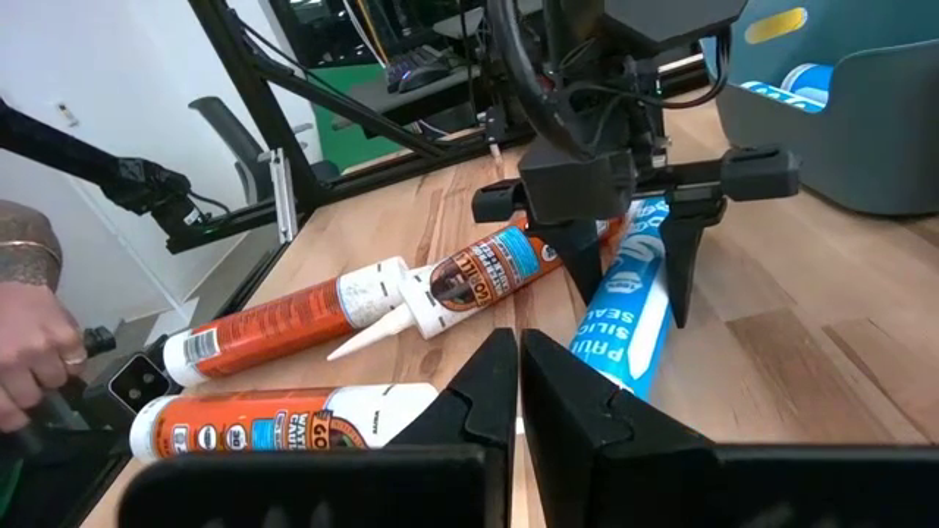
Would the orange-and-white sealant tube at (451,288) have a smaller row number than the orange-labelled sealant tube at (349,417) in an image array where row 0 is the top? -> yes
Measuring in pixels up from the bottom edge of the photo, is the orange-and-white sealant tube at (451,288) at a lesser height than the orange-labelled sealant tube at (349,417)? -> no
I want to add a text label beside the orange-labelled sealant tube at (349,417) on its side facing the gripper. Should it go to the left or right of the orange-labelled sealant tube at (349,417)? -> right
